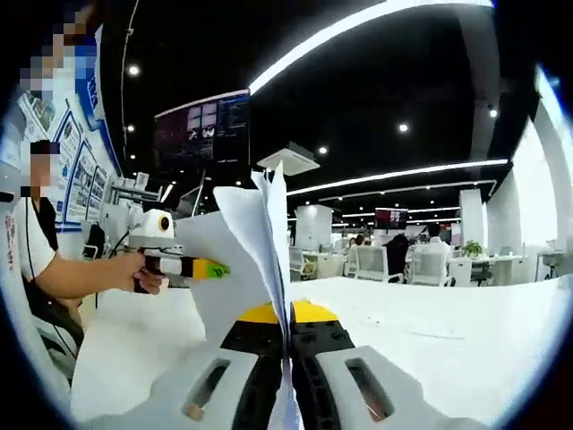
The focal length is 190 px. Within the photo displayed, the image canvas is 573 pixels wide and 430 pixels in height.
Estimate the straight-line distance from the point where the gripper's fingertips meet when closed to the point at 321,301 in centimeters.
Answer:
53.6

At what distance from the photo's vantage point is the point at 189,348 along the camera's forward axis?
0.745 feet

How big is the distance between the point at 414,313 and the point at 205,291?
54.7cm

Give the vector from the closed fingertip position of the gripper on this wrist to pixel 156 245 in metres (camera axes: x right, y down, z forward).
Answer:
(-0.219, -0.012, 0.118)

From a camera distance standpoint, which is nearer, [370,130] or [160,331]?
[160,331]

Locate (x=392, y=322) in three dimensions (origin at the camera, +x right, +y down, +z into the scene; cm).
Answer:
(27.1, 26.8, 37.4)

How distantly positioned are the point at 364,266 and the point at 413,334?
2.05 meters

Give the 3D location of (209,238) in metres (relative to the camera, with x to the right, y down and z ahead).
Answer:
(-0.112, 0.031, 0.259)

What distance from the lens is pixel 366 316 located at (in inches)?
17.12

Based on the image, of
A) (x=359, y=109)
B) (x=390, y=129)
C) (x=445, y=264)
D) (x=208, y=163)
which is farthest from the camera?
(x=390, y=129)

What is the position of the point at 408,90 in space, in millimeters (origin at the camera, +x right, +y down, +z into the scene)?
(1693, -1774, 1753)

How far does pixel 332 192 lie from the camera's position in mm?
5762

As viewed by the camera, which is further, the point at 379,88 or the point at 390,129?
the point at 390,129

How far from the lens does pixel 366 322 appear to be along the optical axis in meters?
0.39

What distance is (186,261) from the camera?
23.2 cm

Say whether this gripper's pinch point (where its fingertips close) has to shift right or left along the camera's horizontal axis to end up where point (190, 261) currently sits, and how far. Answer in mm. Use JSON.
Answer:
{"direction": "left", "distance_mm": 146}

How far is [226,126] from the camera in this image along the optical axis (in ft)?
2.42

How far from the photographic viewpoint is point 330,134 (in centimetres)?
318.4

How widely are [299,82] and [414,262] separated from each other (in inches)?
108.58

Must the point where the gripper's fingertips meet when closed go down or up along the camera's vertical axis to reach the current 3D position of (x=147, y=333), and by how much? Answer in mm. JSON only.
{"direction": "down", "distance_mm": 155}

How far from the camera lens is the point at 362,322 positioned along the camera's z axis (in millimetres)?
396

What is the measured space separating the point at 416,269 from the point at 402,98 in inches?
93.88

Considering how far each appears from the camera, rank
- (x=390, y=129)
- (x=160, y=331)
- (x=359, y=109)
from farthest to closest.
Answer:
1. (x=390, y=129)
2. (x=359, y=109)
3. (x=160, y=331)

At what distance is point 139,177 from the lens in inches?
145.39

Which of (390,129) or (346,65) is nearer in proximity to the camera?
(346,65)

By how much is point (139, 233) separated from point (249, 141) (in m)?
0.64

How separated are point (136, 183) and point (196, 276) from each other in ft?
16.90
